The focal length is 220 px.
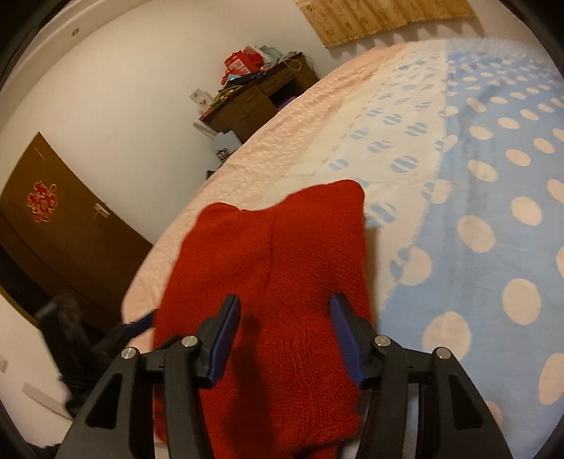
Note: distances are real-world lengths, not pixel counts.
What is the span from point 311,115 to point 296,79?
188.0cm

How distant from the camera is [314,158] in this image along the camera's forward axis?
286 millimetres

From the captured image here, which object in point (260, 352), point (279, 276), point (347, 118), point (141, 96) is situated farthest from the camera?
point (141, 96)

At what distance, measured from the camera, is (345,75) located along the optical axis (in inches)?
19.85

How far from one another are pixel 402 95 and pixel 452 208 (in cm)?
27.0

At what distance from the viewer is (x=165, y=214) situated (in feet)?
5.899

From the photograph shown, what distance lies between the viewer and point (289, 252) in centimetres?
14.2

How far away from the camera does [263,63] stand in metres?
1.731

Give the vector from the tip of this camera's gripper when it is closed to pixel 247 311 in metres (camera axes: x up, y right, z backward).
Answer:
(-0.007, -0.024, -0.003)

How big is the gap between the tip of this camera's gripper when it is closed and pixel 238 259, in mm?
54

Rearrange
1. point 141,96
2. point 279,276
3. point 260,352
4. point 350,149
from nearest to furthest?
1. point 260,352
2. point 279,276
3. point 350,149
4. point 141,96

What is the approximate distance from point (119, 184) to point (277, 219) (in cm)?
198.8

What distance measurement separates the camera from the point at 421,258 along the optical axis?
119 millimetres

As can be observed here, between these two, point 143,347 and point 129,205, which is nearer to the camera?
point 143,347

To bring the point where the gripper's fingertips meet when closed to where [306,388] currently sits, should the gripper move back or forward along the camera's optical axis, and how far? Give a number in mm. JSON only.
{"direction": "back", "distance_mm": 40}

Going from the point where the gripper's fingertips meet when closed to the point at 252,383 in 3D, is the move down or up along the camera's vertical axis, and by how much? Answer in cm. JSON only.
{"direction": "down", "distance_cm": 4.0}

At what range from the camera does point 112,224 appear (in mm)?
1373

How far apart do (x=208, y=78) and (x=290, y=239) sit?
238.6 centimetres

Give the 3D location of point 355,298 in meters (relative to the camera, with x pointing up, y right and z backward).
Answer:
(-0.031, 0.040, -0.114)

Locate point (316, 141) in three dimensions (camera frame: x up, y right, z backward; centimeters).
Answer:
(16.3, 5.2, -31.9)

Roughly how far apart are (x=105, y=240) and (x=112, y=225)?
14.1 centimetres

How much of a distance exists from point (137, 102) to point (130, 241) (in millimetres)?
1269

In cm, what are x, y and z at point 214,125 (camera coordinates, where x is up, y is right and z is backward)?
(111.1, -65.2, -176.0)

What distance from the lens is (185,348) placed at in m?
0.070

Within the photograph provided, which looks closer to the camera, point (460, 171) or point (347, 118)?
point (460, 171)

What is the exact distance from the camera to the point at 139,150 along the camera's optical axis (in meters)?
1.476
